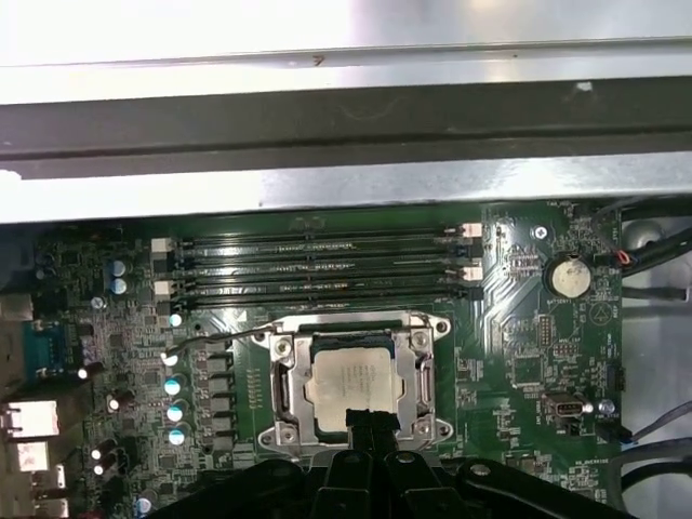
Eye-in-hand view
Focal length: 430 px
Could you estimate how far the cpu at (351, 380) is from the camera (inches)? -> Roughly 8.6 in from the viewpoint.
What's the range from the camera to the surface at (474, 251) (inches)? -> Looks like 8.3 in.
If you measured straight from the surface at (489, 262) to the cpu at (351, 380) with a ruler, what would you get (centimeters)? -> Somewhere around 9.4 cm.
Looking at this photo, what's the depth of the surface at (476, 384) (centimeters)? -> Estimated at 22.8 cm.
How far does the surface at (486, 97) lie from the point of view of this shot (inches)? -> Close to 2.7 in.
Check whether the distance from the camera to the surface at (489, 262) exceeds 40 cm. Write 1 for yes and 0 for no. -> 0
